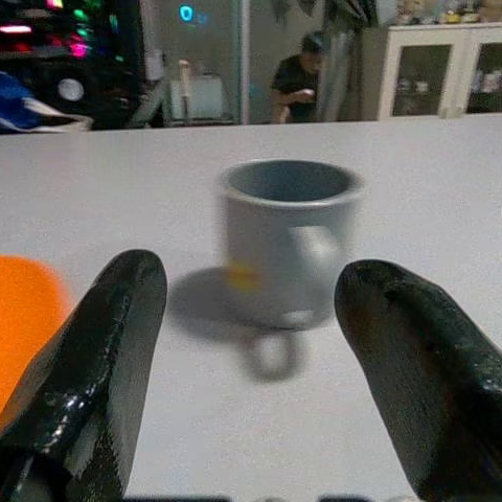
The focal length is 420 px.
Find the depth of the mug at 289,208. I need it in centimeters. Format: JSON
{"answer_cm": 21.1}
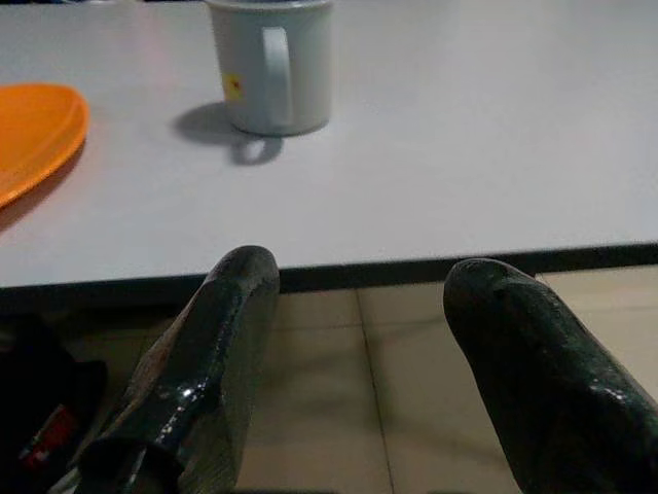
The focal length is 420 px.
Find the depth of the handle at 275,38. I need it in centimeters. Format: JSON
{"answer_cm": 24.9}
